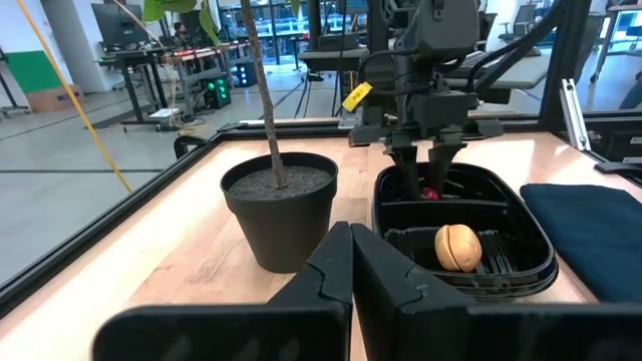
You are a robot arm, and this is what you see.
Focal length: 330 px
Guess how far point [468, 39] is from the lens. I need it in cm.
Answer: 30.4 centimetres
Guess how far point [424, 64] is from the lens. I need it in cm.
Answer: 35.9 centimetres
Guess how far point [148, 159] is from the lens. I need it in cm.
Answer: 335.8 centimetres
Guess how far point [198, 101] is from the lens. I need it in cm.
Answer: 471.5 centimetres
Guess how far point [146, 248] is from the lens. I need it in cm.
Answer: 40.7 centimetres
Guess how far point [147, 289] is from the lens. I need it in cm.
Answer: 33.7 centimetres
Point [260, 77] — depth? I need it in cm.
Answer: 29.8 centimetres
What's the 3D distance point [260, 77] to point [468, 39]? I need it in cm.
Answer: 19.9 centimetres
